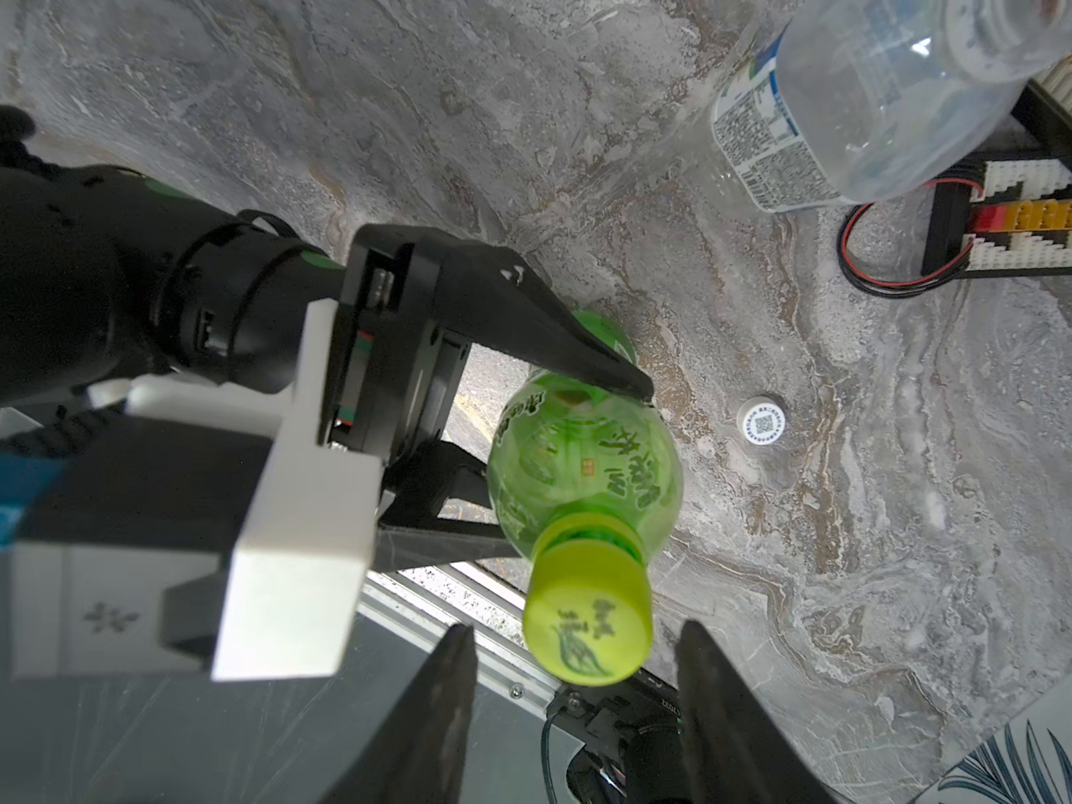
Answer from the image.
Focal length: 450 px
(1) Smaller in real life: the yellow cap at [587, 615] or the green bottle?
Solution: the yellow cap
(2) i want the white cap at [761, 420] where the green bottle at [582, 464] is. how far left/right, up/down and forward/back in camera terms? (in millimetres)
Solution: left by 126 millimetres, down by 1 millimetre, back by 185 millimetres
(3) Keeping the yellow cap at [587, 615] where it is, which way must the white cap at [761, 420] be moved to reach it, right or left?
Solution: left
(4) Which way in the image, up or down, should the robot move the white cap at [761, 420] to put it at the yellow cap at [587, 615]?
Solution: down
(5) Judging by depth from the camera, is the white cap at [761, 420] farther or closer than the yellow cap at [587, 615]?
Solution: farther
